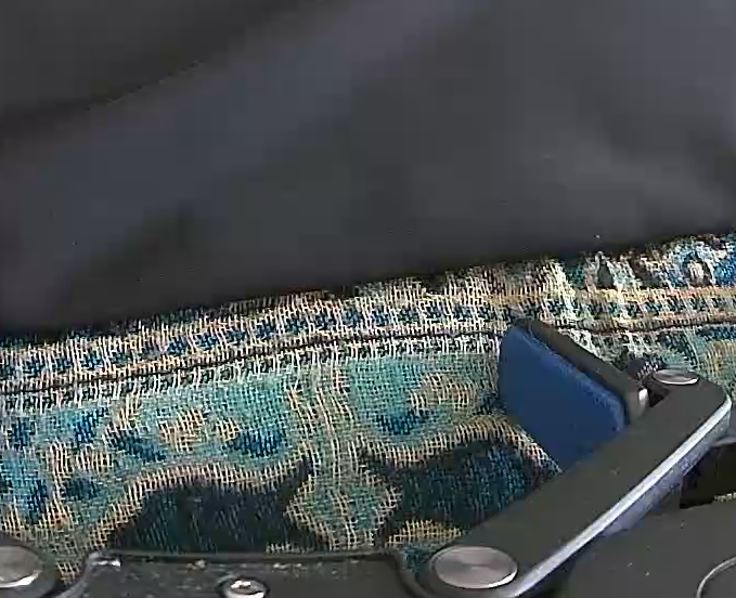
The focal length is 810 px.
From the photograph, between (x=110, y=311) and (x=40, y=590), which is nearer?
(x=40, y=590)

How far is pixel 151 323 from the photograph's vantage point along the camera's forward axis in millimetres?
154

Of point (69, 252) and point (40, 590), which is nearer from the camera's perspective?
point (40, 590)

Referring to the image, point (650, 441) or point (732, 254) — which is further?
point (732, 254)

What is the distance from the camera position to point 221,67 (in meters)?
0.18

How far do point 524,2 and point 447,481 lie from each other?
0.13 metres

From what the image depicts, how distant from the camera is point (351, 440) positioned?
0.495ft

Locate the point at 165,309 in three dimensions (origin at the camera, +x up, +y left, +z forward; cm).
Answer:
(-0.2, 3.9, 15.4)

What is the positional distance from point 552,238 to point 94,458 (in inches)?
4.10

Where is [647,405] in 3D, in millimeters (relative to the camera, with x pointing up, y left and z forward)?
(-15, -38, 105)

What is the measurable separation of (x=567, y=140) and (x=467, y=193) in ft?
0.10

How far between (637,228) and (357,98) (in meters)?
0.07

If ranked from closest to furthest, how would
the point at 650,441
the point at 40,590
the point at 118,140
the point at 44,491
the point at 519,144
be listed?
1. the point at 40,590
2. the point at 650,441
3. the point at 44,491
4. the point at 118,140
5. the point at 519,144

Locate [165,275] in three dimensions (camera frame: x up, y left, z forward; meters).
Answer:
(0.004, 0.040, 0.156)

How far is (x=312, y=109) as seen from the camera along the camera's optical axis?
0.589ft

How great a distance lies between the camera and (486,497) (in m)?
0.15

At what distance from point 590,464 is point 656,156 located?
125mm

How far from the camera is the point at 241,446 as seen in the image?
147 millimetres

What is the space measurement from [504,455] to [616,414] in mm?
51

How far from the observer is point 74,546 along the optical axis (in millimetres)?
135

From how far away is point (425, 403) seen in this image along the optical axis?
0.16 m

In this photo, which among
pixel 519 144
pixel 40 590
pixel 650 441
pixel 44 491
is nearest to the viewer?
pixel 40 590

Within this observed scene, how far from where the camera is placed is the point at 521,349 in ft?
0.45
